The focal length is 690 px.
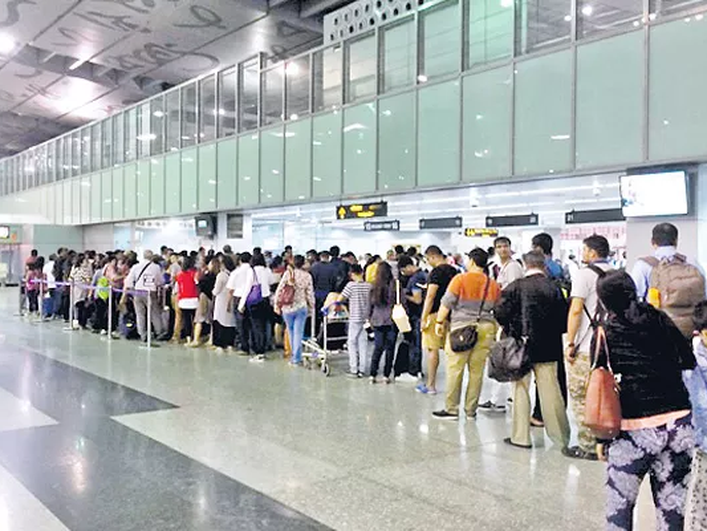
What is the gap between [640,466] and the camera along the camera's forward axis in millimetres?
3016

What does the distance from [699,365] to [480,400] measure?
4857 millimetres

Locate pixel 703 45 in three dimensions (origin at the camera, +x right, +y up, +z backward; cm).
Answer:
(469, 294, -911)

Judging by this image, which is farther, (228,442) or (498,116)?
(498,116)

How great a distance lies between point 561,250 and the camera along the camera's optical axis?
31.3 metres

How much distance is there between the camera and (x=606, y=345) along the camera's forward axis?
3069mm

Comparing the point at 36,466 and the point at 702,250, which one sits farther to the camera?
the point at 702,250

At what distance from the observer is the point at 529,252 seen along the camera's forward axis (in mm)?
5838

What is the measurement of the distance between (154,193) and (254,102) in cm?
597

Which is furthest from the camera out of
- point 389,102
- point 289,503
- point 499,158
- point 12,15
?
point 12,15

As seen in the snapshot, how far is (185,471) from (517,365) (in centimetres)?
269

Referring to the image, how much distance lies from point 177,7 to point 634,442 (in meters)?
15.4

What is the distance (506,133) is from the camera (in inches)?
461

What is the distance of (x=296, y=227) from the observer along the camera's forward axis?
3201 cm

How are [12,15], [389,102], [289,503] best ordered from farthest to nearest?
[12,15]
[389,102]
[289,503]

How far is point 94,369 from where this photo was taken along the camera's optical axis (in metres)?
9.67

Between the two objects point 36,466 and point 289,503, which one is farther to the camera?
point 36,466

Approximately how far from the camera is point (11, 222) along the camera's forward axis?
32.8m

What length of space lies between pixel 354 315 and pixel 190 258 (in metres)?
4.21

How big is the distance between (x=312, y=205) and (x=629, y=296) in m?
15.9

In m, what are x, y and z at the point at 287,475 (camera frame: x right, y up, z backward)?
(-0.48, -1.51, -4.99)

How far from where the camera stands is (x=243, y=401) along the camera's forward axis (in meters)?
7.60

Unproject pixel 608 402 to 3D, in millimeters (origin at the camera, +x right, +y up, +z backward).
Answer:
(1096, -591, -2941)
